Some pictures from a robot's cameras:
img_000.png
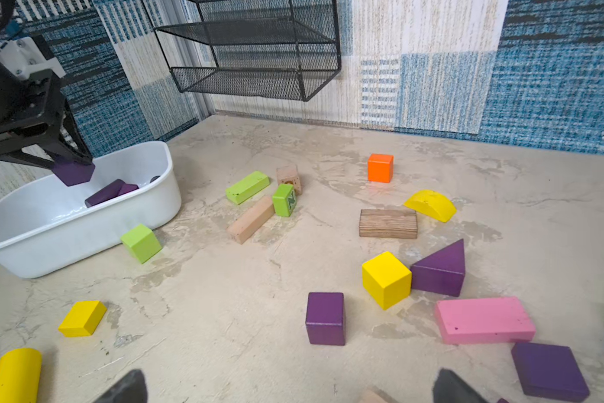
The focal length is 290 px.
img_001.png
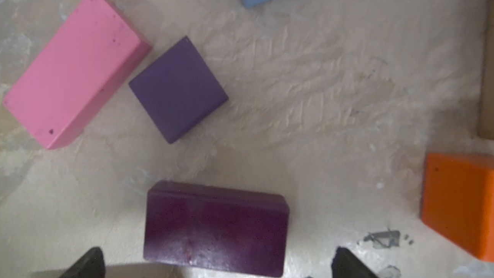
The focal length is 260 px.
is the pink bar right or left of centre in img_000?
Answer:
Right.
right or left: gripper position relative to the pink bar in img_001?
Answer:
Right.
